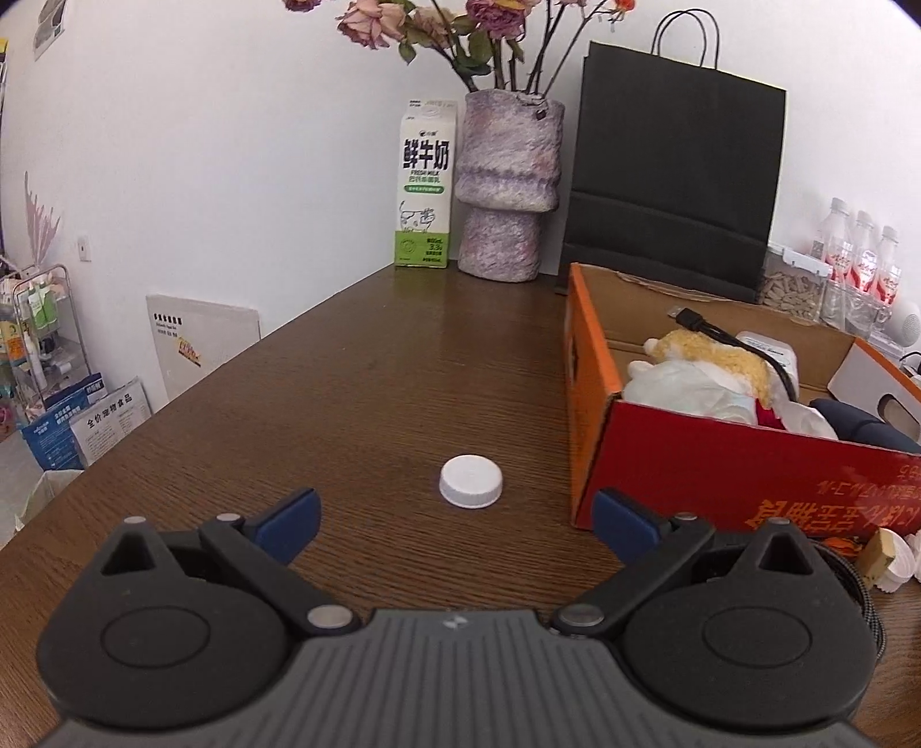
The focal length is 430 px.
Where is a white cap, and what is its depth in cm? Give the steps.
Position in the image: (471, 481)
Edges: (438, 479), (502, 484)
Size in pixels = √((502 − 438)² + (484 − 479)²) = 64 px
Physical size ≈ 3.0 cm
Distance = focal length × physical size / size in pixels = 430 × 3.0 / 64 = 20.2 cm
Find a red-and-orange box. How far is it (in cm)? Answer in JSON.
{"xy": [720, 472], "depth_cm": 15.2}
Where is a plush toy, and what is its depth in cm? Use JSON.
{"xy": [714, 360], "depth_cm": 24.1}
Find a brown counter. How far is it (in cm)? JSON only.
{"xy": [357, 374], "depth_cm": 29.9}
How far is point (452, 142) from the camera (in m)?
0.48
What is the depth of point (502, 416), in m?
0.27
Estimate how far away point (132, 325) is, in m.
0.98
